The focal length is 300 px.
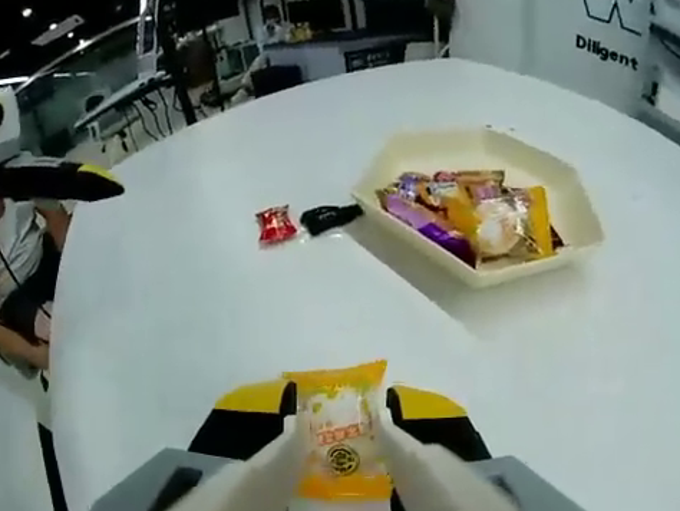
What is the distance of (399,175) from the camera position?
0.275m

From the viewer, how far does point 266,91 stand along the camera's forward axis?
7.709 feet

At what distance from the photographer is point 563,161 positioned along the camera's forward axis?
0.751 feet

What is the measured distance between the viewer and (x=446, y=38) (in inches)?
77.57

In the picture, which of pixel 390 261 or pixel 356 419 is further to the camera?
pixel 390 261

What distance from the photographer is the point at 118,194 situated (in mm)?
199

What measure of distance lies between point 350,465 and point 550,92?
0.872 metres

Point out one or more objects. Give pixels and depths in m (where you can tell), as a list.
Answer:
- table (663, 378)
- tray (571, 249)
- yellow packet (340, 427): 0.123 m

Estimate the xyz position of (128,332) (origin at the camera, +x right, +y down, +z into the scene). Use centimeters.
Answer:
(-16.2, 6.0, 18.7)

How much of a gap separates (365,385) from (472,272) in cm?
8.1

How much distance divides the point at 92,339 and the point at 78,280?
0.105 meters

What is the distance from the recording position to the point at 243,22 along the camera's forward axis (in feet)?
12.819

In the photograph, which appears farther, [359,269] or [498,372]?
[359,269]

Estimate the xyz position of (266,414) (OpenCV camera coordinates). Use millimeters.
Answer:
(-22, 48, 81)

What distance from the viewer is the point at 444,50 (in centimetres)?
204.9

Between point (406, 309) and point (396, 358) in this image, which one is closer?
point (396, 358)

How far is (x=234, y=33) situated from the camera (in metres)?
3.914

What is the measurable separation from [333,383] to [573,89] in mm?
2648
